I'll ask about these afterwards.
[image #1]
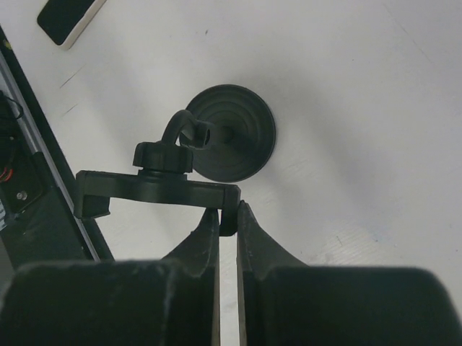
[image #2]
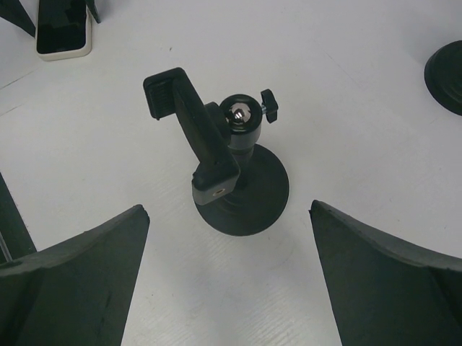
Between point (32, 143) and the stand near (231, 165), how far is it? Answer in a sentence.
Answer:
Taking depth into account, the stand near (231, 165) and point (32, 143) are 0.338 m apart.
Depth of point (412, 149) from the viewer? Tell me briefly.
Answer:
Point (412, 149) appears at a camera distance of 0.348 m.
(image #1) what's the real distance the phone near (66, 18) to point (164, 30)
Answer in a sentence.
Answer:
The phone near (66, 18) and point (164, 30) sit about 0.157 m from each other.
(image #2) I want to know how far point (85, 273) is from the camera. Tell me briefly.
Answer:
The range from the camera to point (85, 273) is 0.087 m.
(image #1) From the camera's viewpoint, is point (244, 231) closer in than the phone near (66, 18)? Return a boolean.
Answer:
true
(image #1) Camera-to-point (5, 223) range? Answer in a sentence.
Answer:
From the look of it, point (5, 223) is 0.435 m from the camera.
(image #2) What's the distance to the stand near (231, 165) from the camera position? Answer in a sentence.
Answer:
The distance from the camera to the stand near (231, 165) comes out to 0.142 m.
